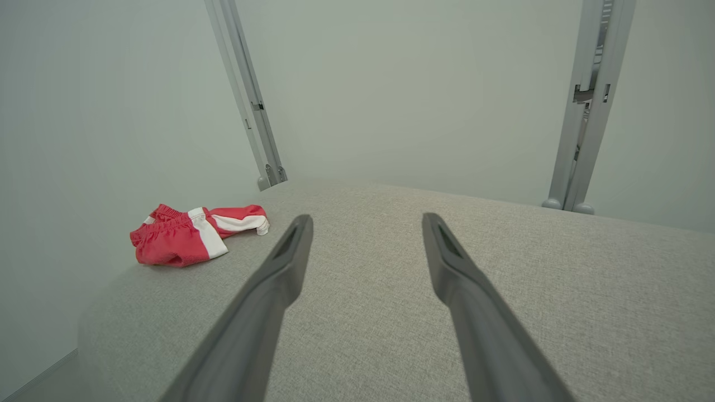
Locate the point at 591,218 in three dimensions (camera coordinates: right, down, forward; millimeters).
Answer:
(331, 27, 382)

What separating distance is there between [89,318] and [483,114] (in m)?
0.830

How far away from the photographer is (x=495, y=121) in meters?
0.654

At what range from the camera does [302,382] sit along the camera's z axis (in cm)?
23.9

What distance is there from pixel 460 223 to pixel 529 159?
1.265 ft

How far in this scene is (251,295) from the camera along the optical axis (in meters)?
0.074

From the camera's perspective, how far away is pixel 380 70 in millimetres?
757

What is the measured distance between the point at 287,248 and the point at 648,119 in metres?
0.720

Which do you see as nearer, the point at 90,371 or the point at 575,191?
the point at 90,371

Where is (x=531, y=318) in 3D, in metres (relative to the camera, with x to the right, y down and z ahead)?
(0.158, 0.109, 0.247)

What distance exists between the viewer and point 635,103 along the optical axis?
498 mm

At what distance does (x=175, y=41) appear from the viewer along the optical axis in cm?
76.3

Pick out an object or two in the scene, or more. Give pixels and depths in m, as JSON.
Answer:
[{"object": "garment", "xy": [187, 237], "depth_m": 0.425}]

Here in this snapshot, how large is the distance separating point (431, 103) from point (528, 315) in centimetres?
58.9

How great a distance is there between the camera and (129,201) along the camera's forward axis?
0.732m

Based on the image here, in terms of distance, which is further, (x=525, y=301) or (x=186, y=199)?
(x=186, y=199)

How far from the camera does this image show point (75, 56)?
1.960ft

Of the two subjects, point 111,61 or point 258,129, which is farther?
point 258,129
